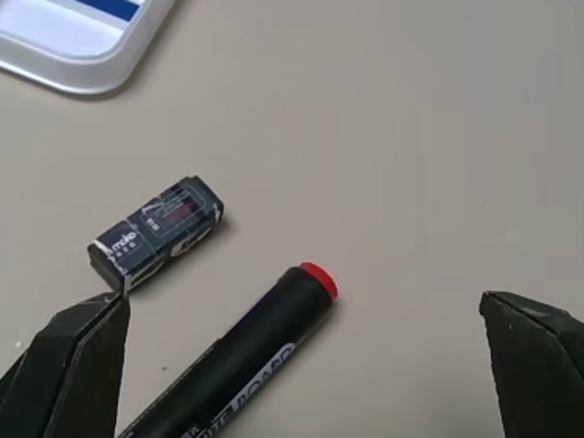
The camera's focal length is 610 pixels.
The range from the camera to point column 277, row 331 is 0.180 meters.
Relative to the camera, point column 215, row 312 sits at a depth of 0.189 meters.
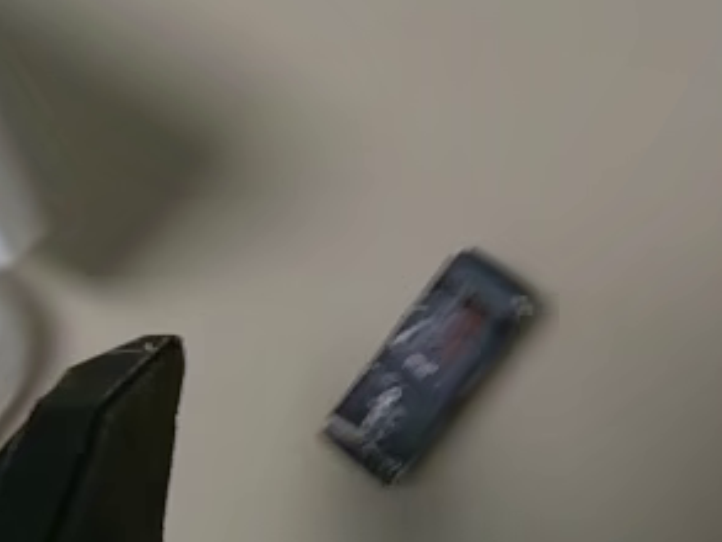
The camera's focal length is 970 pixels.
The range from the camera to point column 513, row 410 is 0.179 meters.
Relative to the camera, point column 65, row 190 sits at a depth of 0.200 meters.
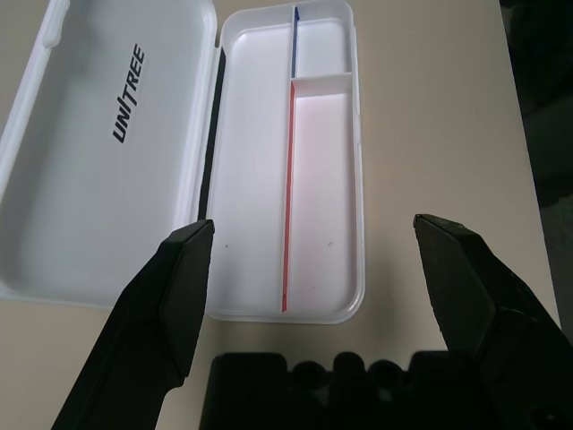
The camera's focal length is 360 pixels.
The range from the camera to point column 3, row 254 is 0.111 meters.
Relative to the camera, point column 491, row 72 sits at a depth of 0.204 meters.
